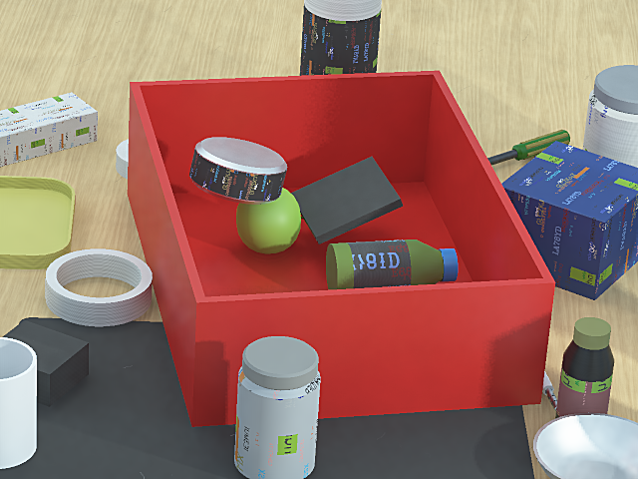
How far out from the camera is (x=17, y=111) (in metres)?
2.460

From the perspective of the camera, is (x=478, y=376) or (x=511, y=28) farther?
(x=511, y=28)

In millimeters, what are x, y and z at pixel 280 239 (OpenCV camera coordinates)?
(-35, 0, 2271)

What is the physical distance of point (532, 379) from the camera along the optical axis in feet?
6.890

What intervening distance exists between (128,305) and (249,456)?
0.262m

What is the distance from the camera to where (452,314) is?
205.0 centimetres

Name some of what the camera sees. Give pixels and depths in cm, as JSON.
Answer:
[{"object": "tile", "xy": [346, 200], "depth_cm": 228.8}]

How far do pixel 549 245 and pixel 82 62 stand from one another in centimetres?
62.1

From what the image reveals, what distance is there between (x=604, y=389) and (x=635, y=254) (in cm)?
30.2

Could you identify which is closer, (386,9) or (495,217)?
(495,217)

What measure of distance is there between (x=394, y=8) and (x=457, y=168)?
53.1 cm

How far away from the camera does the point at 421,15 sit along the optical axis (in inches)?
110.04

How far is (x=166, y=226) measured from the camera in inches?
84.19

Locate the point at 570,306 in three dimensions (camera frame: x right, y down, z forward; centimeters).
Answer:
(22.9, 6.1, 226.0)

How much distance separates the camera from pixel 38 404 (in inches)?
81.49

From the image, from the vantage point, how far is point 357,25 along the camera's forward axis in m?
2.417

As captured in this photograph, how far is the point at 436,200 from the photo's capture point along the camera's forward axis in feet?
7.868

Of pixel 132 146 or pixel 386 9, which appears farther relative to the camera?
pixel 386 9
